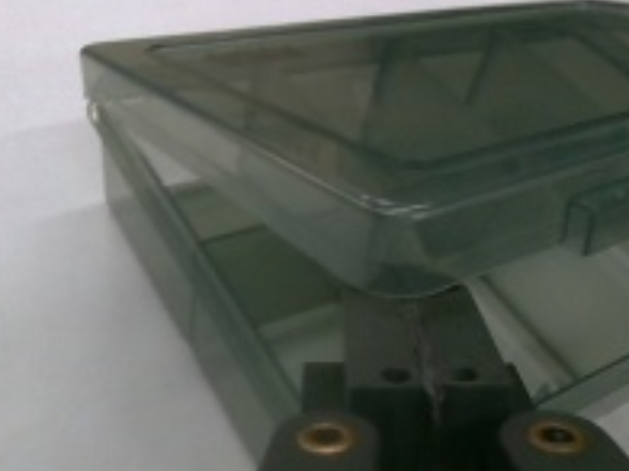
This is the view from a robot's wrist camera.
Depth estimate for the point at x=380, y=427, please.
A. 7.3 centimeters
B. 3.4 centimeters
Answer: A
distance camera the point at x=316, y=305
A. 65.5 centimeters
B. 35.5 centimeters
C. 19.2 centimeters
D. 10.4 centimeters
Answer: C
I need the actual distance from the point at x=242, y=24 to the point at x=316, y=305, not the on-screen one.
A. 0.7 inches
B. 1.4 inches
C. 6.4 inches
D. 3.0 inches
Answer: C
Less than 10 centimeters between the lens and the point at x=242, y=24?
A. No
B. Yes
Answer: A
